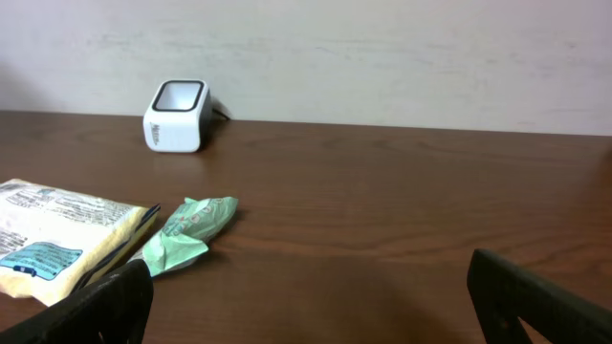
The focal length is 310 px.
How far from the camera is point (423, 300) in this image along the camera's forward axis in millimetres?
275

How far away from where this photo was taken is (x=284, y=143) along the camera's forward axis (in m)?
0.527

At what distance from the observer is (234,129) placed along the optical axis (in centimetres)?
57.4

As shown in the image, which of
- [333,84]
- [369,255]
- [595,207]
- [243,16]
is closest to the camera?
[369,255]

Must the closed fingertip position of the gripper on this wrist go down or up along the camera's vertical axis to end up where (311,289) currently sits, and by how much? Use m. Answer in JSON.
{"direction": "down", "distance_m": 0.074}

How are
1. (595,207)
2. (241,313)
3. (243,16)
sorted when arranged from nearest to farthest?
(241,313)
(595,207)
(243,16)

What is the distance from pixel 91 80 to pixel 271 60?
13.94 inches

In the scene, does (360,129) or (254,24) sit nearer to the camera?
(254,24)

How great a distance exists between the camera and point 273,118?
59.8 centimetres

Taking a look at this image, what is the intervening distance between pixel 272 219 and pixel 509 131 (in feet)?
1.596

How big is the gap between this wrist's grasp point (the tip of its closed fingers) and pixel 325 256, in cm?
22.9

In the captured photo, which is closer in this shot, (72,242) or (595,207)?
(72,242)

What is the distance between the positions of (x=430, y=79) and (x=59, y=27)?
0.655 metres

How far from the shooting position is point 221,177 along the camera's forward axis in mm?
438

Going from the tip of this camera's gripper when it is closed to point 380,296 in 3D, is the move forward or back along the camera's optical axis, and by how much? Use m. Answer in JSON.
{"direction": "forward", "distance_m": 0.183}

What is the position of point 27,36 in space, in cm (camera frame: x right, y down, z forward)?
(-49.7, -24.1, 55.5)

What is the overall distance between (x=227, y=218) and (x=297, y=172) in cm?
14.9

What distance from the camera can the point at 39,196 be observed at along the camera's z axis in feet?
1.066

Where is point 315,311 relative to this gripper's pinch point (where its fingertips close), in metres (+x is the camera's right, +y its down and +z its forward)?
(0.010, 0.086, 0.170)

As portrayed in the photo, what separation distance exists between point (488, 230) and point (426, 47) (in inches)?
12.24

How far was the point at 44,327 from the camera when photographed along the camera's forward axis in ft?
0.201

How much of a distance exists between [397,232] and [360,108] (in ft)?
0.950

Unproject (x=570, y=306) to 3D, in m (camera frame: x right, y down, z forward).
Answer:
(0.052, 0.027, 0.060)

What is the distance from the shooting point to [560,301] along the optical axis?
0.203 feet

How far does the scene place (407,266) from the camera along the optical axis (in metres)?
0.308

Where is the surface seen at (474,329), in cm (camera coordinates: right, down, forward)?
(14.1, 13.0, 25.3)
